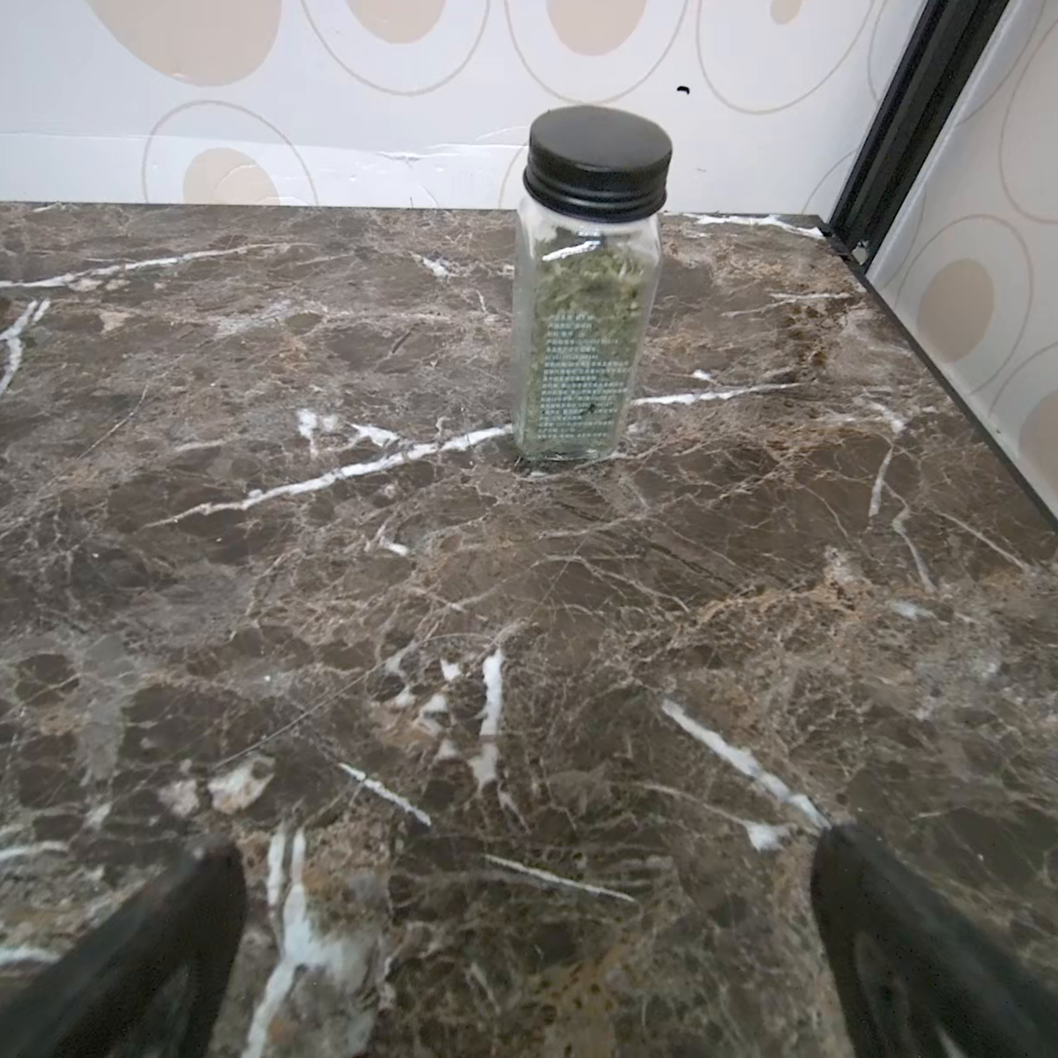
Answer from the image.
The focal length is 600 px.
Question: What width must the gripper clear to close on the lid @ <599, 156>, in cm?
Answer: 3.9 cm

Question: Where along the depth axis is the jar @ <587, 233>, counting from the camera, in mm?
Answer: 174 mm

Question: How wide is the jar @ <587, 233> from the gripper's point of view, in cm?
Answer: 4.4 cm

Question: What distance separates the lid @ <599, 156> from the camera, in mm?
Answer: 165 mm

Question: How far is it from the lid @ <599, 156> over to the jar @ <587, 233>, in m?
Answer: 0.018 m

